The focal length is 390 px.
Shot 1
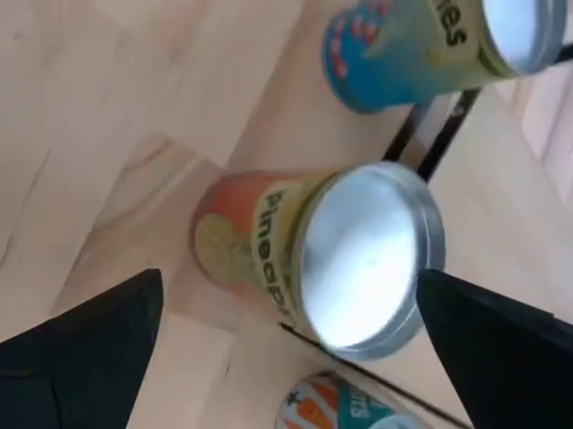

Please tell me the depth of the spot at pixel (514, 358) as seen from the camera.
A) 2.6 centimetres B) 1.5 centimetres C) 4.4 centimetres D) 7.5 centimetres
D) 7.5 centimetres

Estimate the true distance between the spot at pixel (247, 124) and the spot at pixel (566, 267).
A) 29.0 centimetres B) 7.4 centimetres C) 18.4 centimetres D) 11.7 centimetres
A) 29.0 centimetres

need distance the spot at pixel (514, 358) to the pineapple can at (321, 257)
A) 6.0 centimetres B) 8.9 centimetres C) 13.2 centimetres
A) 6.0 centimetres

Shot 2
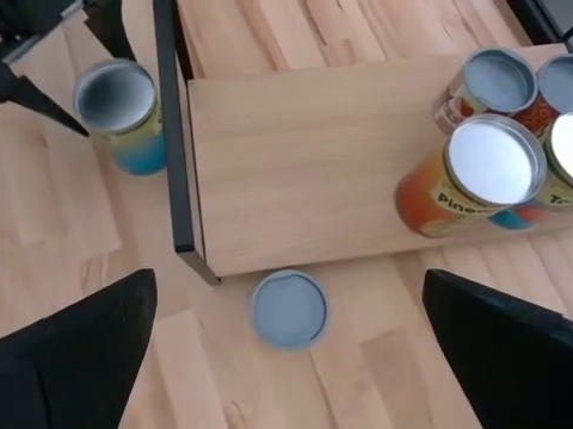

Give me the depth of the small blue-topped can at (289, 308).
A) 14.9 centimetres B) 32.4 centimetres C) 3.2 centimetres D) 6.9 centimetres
B) 32.4 centimetres

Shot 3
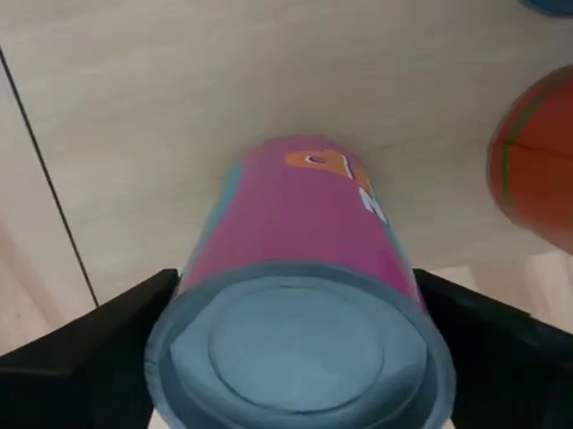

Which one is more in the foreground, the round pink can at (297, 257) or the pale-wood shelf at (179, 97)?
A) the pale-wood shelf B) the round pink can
B) the round pink can

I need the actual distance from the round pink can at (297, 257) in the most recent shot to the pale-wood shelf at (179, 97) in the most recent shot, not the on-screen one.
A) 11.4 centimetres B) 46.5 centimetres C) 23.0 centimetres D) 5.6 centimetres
A) 11.4 centimetres

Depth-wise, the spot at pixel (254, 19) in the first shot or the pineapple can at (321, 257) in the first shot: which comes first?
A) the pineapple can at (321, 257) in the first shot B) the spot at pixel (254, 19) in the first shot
A) the pineapple can at (321, 257) in the first shot

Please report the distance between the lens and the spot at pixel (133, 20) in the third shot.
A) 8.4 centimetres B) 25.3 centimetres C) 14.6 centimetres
C) 14.6 centimetres

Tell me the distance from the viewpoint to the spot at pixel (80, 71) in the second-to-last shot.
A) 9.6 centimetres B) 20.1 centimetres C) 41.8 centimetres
C) 41.8 centimetres

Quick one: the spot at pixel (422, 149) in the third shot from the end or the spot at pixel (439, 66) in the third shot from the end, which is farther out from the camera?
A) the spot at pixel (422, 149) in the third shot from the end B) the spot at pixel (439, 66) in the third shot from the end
A) the spot at pixel (422, 149) in the third shot from the end

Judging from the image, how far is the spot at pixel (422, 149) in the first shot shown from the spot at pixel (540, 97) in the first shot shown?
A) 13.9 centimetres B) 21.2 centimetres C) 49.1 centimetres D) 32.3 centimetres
B) 21.2 centimetres

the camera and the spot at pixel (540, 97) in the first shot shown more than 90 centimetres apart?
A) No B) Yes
A) No

